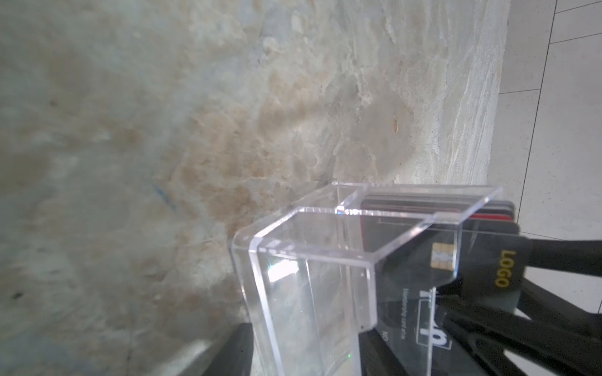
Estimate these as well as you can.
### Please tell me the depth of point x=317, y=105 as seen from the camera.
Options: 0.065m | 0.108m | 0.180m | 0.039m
0.108m

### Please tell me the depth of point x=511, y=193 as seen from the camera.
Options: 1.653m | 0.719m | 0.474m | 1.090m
0.474m

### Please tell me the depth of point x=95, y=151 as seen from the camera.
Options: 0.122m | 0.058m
0.058m

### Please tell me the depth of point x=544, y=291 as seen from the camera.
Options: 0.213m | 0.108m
0.108m

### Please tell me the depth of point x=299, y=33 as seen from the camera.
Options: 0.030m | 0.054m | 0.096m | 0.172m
0.096m

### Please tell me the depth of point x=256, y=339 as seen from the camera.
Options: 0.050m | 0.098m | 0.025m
0.098m

